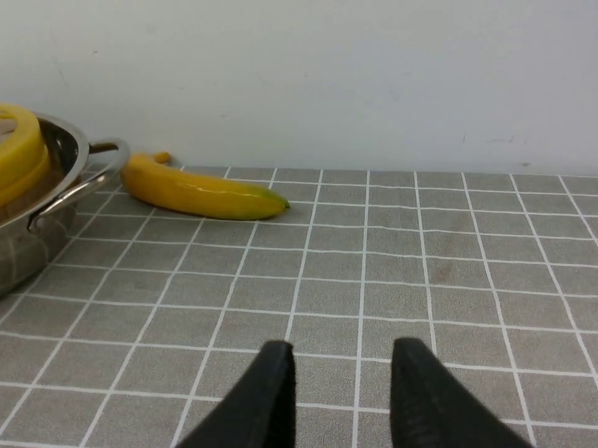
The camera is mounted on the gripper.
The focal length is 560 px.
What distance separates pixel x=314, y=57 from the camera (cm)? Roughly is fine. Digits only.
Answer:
50
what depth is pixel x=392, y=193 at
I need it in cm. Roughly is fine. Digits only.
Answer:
50
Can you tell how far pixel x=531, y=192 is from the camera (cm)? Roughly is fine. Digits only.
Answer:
50
